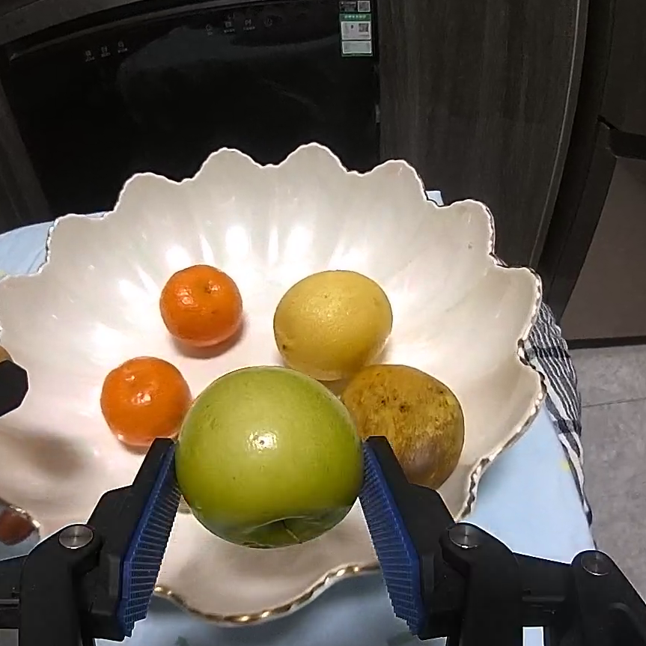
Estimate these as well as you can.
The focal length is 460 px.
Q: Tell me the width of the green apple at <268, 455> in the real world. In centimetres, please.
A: 4.4 cm.
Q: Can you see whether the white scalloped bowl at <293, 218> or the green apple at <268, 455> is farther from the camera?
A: The white scalloped bowl.
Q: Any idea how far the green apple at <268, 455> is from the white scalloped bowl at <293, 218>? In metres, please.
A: 0.237 m.
